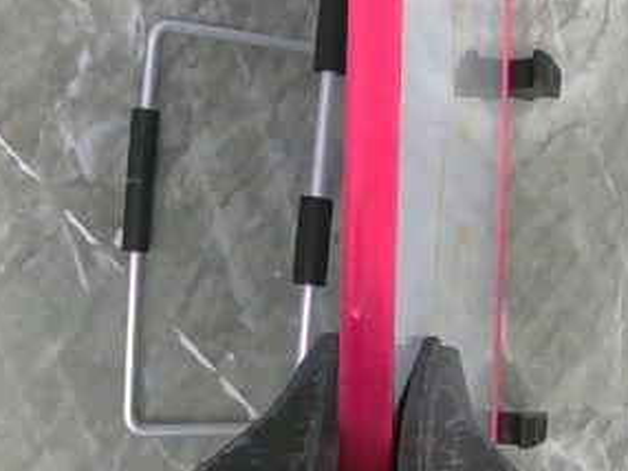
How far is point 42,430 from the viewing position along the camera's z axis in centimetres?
34.9

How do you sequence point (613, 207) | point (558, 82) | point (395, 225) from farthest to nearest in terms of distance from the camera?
point (613, 207), point (558, 82), point (395, 225)

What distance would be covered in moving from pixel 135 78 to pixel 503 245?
0.557 ft

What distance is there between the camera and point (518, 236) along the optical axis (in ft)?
1.373

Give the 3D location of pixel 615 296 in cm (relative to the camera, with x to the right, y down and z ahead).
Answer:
(14.3, 2.9, 43.7)

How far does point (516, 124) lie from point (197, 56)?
144 millimetres

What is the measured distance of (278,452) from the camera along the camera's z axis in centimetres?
9.9

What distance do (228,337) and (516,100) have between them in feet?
0.542

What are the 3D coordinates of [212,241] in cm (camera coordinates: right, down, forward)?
(-3.7, 0.2, 37.1)

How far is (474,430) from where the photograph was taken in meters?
0.104

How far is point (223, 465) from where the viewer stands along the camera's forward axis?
0.317ft

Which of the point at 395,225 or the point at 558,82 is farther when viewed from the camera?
the point at 558,82

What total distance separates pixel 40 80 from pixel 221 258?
0.091 metres

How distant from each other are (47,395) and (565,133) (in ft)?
0.808

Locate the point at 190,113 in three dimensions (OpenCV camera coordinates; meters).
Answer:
(-0.045, -0.046, 0.369)

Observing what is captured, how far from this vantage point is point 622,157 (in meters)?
0.439

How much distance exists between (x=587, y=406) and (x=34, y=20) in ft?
0.935

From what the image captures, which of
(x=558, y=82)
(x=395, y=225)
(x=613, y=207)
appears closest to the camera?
(x=395, y=225)

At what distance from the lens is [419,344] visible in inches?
5.12

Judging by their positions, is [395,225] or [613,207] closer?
[395,225]

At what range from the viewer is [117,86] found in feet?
1.182

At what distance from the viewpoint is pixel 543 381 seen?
0.422 metres
